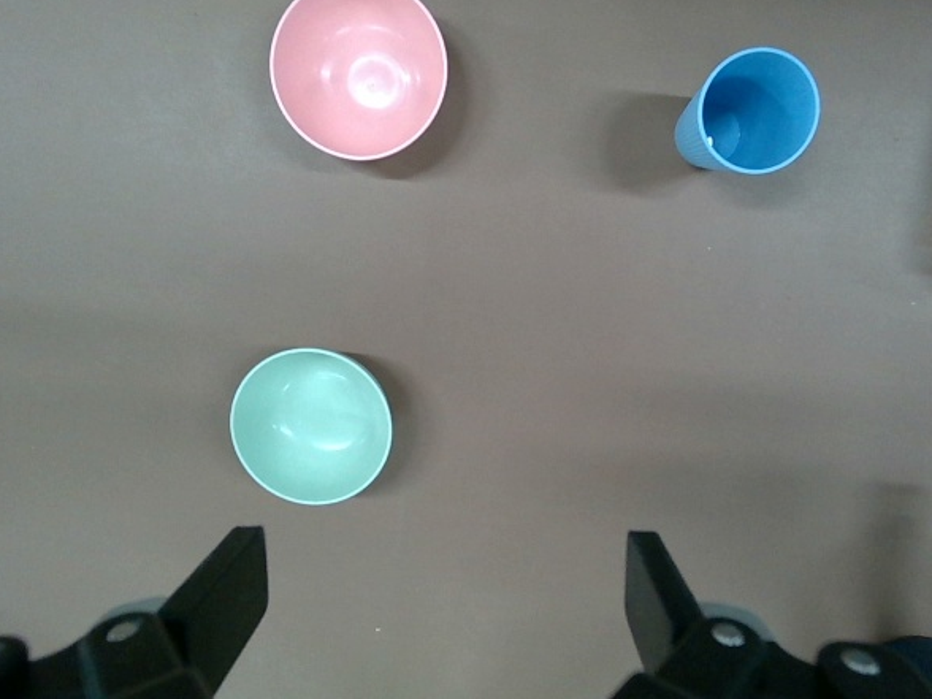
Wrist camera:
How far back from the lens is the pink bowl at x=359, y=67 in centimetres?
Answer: approx. 50.3 cm
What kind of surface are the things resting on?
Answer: They are resting on a plain, smooth grey-brown surface.
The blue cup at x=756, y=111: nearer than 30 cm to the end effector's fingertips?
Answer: no
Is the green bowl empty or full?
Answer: It is empty.
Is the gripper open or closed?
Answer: The gripper is open, with its two black fingers wide apart.
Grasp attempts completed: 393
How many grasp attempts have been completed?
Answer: 393 grasp attempts have been completed.
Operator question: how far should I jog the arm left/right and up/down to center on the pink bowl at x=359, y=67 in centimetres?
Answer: 9.5 cm left, 22.8 cm up
